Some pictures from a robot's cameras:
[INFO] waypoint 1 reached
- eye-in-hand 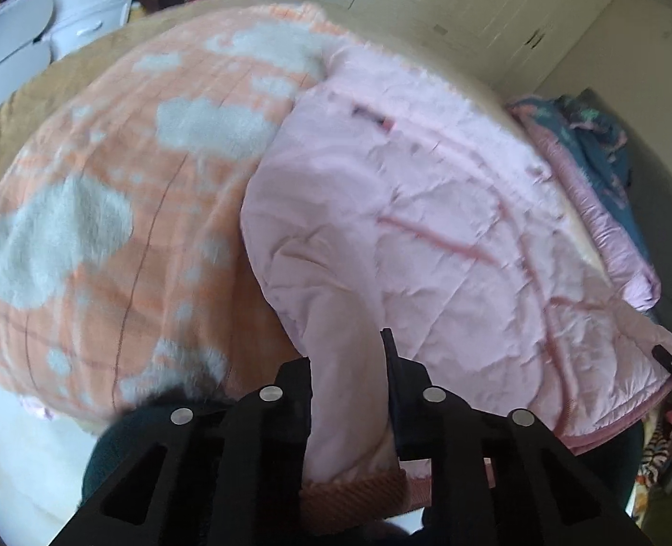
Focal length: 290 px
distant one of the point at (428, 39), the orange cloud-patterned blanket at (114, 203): the point at (428, 39)
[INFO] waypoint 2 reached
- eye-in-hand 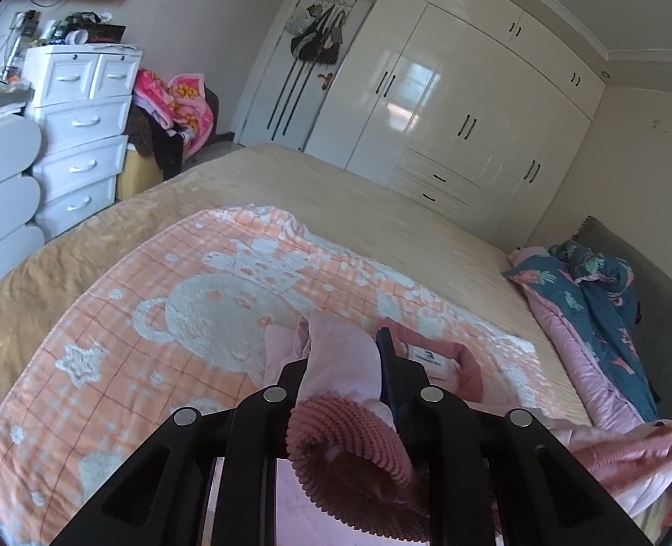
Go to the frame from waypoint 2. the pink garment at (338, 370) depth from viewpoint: 9 cm
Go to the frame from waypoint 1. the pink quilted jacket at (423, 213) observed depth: 24 cm
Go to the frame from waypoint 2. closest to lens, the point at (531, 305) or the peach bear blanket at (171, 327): the peach bear blanket at (171, 327)
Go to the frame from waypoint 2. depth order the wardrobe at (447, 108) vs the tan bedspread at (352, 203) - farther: the wardrobe
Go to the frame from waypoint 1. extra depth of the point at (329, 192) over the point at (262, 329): 4 cm
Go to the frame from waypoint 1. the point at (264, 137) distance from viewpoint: 25 cm
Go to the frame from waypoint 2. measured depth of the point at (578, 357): 71 cm
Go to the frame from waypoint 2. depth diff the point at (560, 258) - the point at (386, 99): -84 cm
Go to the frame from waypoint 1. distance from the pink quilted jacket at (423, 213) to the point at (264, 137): 16 cm
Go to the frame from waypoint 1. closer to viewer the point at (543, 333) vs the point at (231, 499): the point at (231, 499)
